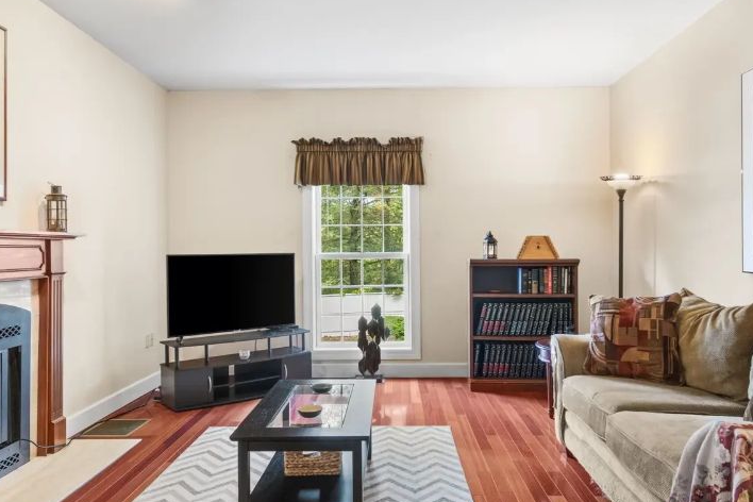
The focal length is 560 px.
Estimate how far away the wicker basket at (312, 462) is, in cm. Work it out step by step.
Edges: (283, 464), (342, 464)
True span: about 27.6 cm
Apparent span = 342 - 283 = 59 px
Depth = focal length * true span / apparent span = 560 * 27.6 / 59 = 262.0 cm
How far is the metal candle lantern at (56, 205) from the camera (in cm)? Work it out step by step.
Edges: (56, 184), (56, 232)
True span: about 29.2 cm
Apparent span = 232 - 184 = 48 px
Depth = focal length * true span / apparent span = 560 * 29.2 / 48 = 340.7 cm
